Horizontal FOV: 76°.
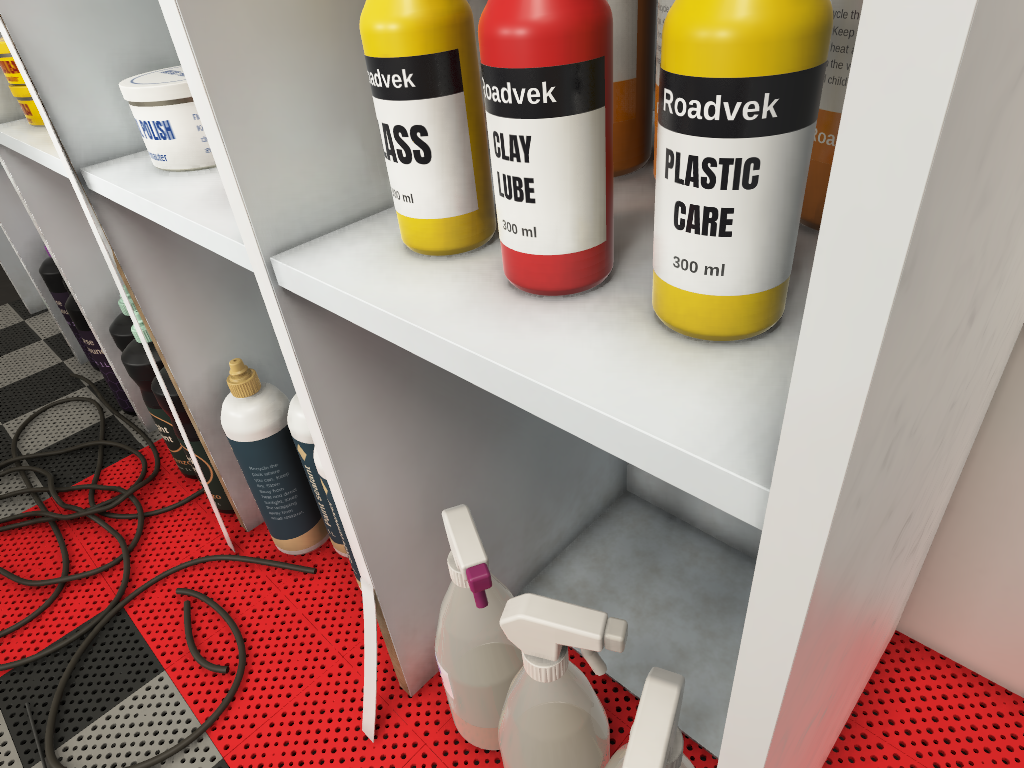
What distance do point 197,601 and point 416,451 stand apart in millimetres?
472

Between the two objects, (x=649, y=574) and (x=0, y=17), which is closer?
(x=0, y=17)

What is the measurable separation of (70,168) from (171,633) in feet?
1.795

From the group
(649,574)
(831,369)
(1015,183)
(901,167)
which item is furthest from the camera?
(649,574)

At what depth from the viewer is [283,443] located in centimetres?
79.5

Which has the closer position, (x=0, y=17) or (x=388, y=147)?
(x=388, y=147)

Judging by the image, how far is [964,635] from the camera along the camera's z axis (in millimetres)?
671

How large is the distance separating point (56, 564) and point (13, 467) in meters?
0.273

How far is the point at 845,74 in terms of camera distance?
0.323 metres

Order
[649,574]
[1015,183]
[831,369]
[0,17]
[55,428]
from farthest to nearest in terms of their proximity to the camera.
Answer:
[55,428] → [649,574] → [0,17] → [1015,183] → [831,369]

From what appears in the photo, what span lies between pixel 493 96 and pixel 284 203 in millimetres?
181

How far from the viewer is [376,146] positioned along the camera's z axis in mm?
446

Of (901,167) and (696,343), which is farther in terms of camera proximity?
(696,343)

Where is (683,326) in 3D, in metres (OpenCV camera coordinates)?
(0.077, -0.026, 0.293)

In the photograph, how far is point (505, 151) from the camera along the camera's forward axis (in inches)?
11.95

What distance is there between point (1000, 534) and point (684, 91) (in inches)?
22.50

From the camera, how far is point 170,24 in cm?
34.8

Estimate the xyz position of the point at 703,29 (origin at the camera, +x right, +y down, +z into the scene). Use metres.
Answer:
(0.066, -0.122, 0.226)

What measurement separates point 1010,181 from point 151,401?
1.009m

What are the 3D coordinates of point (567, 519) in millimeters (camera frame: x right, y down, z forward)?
(71, 172, 836)

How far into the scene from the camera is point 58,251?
37.94 inches

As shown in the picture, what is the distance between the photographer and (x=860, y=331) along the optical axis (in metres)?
0.165

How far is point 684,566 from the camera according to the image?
81.9cm
